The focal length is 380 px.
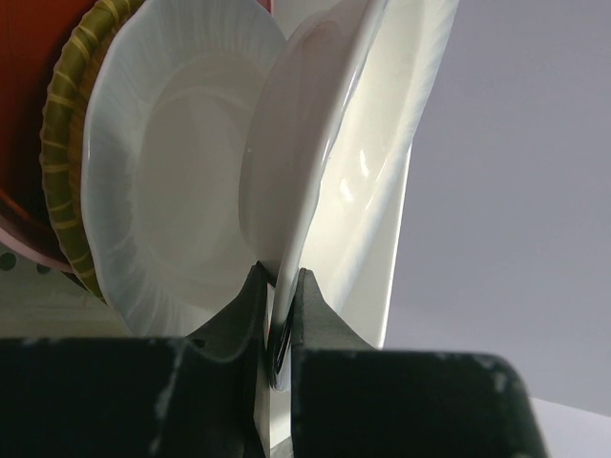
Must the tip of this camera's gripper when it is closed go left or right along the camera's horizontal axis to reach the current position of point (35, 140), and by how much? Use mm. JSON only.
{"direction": "left", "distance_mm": 87}

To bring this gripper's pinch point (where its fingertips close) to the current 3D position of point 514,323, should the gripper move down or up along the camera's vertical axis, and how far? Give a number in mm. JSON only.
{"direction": "down", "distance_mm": 155}

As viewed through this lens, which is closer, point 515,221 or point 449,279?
point 515,221

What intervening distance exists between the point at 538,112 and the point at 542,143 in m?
0.040

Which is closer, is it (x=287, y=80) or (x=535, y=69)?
(x=287, y=80)

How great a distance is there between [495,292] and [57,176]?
0.661 meters

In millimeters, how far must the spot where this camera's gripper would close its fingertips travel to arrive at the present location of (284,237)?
35

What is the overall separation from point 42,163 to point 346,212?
15.5 centimetres

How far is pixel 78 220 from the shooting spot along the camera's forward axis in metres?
0.132

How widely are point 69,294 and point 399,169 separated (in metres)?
0.219

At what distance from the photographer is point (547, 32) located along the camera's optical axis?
0.970 ft

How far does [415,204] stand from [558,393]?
0.695 metres

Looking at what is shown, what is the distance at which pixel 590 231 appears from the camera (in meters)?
0.445

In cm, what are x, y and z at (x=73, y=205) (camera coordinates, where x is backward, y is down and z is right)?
(-13.0, -0.9, -8.1)

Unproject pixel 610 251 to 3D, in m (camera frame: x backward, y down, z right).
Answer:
(-0.461, 0.025, 0.382)

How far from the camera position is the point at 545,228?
47.0 centimetres

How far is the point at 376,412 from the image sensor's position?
3.0cm

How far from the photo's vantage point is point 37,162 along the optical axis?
0.130 meters

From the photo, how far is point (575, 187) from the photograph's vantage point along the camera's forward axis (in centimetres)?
40.4

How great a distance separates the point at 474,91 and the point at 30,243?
0.373m

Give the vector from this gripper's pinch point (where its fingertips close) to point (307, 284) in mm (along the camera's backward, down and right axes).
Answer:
(30, -1, 7)

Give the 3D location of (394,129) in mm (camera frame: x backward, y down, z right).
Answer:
(-231, -63, 56)

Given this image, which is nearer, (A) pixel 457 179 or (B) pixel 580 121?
(B) pixel 580 121

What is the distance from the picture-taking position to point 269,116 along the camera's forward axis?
13.7 cm

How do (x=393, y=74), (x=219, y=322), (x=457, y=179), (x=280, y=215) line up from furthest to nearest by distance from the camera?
1. (x=457, y=179)
2. (x=393, y=74)
3. (x=280, y=215)
4. (x=219, y=322)

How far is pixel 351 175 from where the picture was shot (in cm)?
22.7

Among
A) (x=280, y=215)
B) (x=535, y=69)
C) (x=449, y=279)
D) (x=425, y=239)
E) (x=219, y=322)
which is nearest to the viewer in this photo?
(x=219, y=322)
